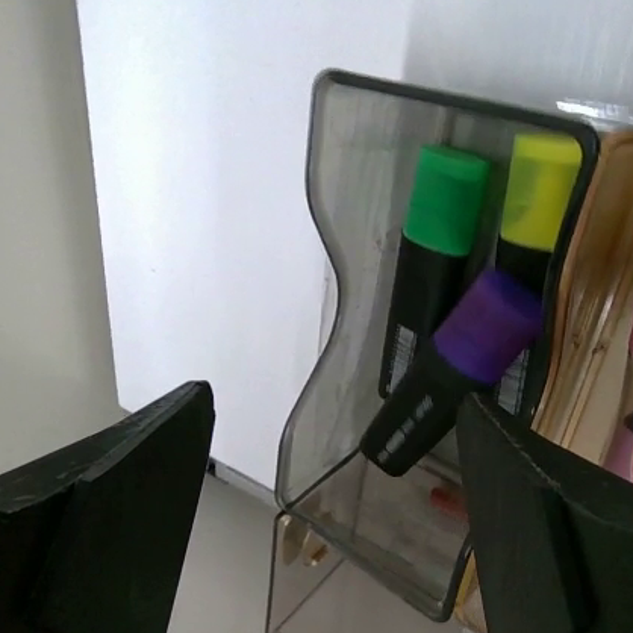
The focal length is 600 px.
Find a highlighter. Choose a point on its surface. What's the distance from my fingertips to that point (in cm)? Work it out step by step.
Where the fingertips would meet: at (331, 403), depth ≈ 14.9 cm
Highlighter: at (452, 176), depth ≈ 19.6 cm
Ahead = object depth - fingertip depth = 19.6 - 14.9 = 4.7 cm
Right of the fingertips ≈ 3.8 cm
Down from the fingertips ≈ -7.0 cm
Distance = √(ahead² + right² + down²) = √(4.7² + 3.8² + (-7.0)²) = 9.2 cm
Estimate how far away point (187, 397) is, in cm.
13.5
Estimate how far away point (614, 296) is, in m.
0.197
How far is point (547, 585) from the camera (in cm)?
7.9
